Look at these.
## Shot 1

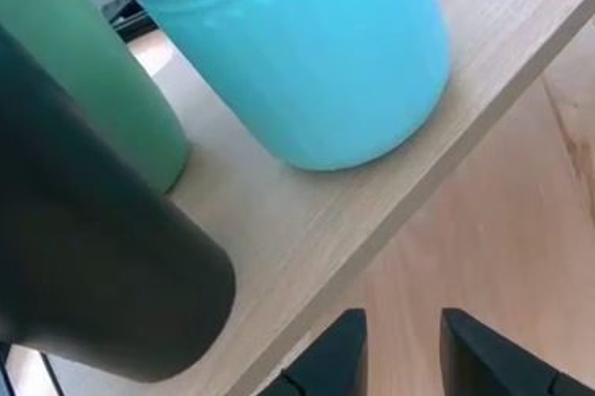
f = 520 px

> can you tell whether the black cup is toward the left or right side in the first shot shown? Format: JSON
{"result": "left"}
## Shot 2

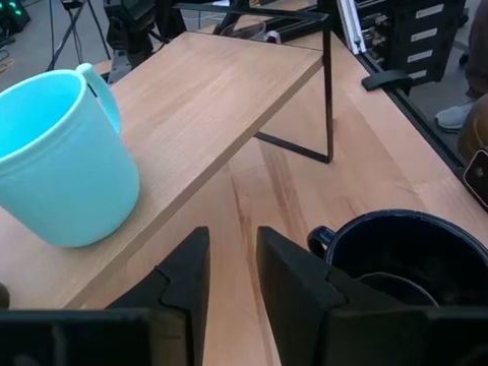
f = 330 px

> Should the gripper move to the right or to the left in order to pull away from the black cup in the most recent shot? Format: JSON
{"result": "left"}
